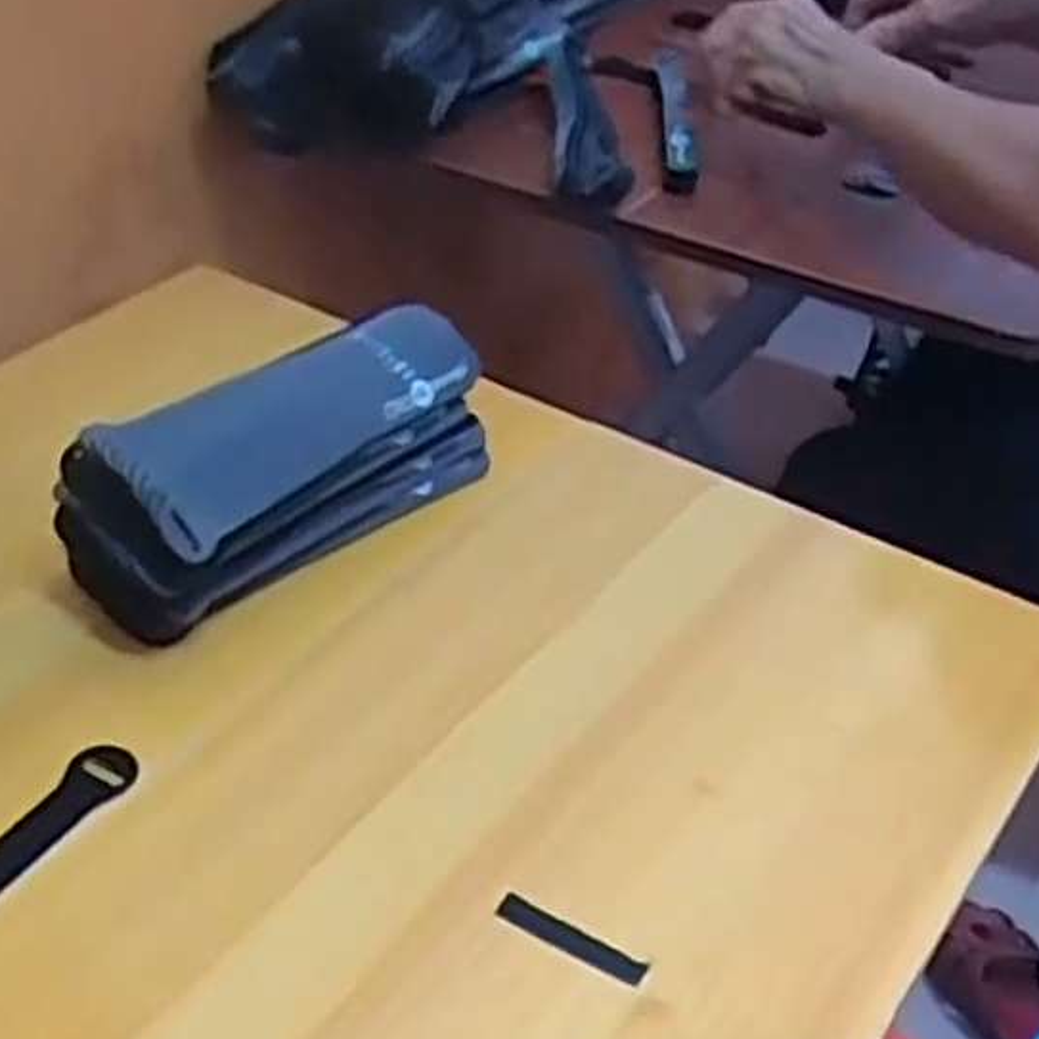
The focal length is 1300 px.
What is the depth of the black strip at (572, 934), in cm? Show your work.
Opposite edges: (498, 903), (644, 979)
Real span: about 6.1 cm
Span in the image = sqrt((644 - 498)^2 + (979 - 903)^2) = 165 px
Depth = focal length * real span / span in the image = 1300 * 6.1 / 165 = 48.1 cm
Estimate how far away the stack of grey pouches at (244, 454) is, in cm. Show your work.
Opposite edges: (58, 536), (481, 370)
Real span: about 21.1 cm
Span in the image = sqrt((481 - 58)^2 + (536 - 370)^2) = 454 px
Depth = focal length * real span / span in the image = 1300 * 21.1 / 454 = 60.4 cm
